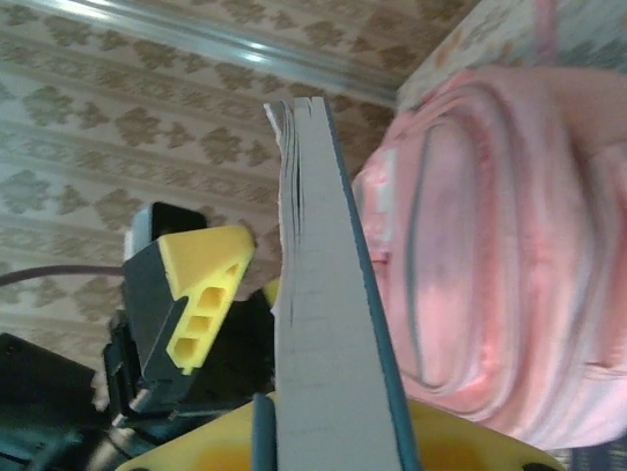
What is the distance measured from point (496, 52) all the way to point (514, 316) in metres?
0.370

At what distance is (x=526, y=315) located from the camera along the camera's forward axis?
0.282m

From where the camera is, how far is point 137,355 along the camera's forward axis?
207 mm

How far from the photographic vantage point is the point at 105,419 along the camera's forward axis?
25.5cm

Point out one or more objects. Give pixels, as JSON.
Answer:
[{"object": "book", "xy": [321, 311]}]

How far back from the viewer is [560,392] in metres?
0.262

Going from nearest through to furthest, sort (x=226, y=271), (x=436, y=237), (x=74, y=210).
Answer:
1. (x=226, y=271)
2. (x=436, y=237)
3. (x=74, y=210)

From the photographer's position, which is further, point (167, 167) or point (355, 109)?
point (355, 109)

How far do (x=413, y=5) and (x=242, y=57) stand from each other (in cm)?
30.6

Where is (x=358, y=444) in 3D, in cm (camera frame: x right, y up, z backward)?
(0.6, -2.9, -6.1)

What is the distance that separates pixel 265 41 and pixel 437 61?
1.000 feet

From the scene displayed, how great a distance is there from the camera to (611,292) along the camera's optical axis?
9.69 inches

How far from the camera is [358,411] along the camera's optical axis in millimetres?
65

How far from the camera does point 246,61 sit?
2.646 ft

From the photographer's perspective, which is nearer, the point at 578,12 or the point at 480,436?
the point at 480,436

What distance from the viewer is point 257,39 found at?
31.15 inches

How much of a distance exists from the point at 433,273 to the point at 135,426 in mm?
225

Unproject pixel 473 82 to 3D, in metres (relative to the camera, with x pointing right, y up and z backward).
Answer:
(0.130, 0.124, -0.362)
